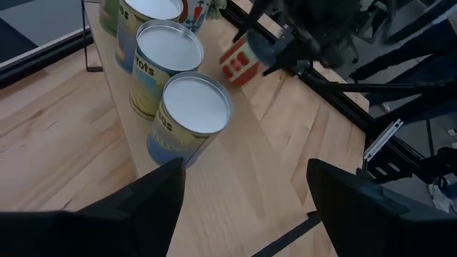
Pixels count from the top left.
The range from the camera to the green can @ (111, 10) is 293 mm.
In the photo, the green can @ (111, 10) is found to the left of the gripper.
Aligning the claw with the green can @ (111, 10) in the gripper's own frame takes 163 mm left and 100 mm up.
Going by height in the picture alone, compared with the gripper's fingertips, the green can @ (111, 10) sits higher.
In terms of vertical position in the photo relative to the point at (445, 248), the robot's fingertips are further up.
